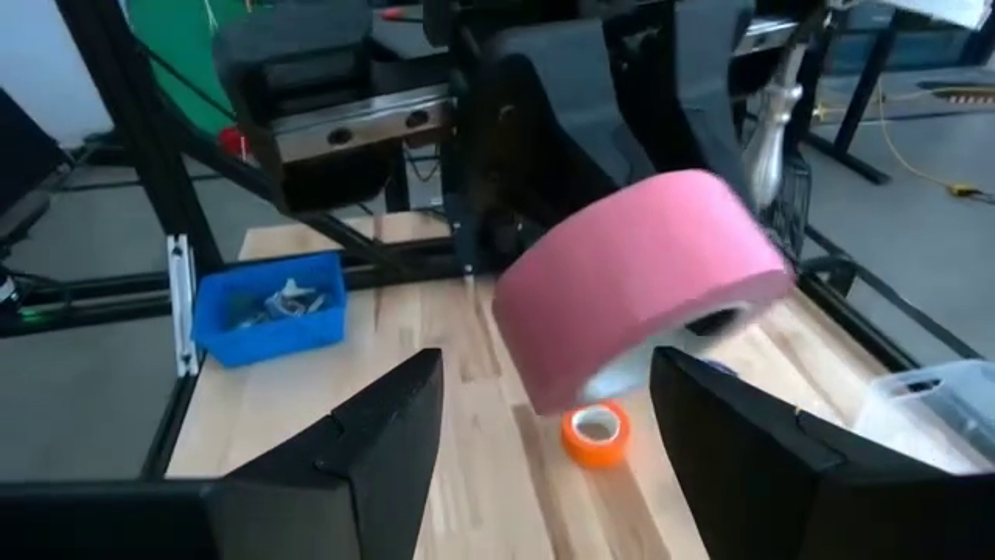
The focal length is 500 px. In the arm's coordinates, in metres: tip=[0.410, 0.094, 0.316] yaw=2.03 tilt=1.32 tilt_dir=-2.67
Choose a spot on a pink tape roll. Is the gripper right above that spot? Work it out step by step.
Pink tape roll: pixel (661, 262)
Going straight down, the gripper lands at: (555, 366)
Gap right in the picture ~ 0.018 m
Gap up in the picture ~ -0.006 m (as if seen from straight overhead; perspective puts the point's pixel above the landing spot)
Picture right, in the arm's axes = (cos(yaw), sin(yaw)) = (cos(2.03), sin(2.03)) = (-0.443, 0.896)
Picture up, in the arm's axes = (-sin(yaw), cos(yaw)) = (-0.896, -0.443)
Move = gap right * picture right + gap up * picture up = 0.018 * (-0.443, 0.896) + (-0.006) * (-0.896, -0.443) = (-0.003, 0.019) m
New position = tip + move = (0.410, 0.094) + (-0.003, 0.019) = (0.407, 0.113) m
Distance to move = sqrt((-0.003)**2 + 0.019**2) = 0.019 m
Lined up (within 0.02 m)? 0.019 < 0.02, so yes
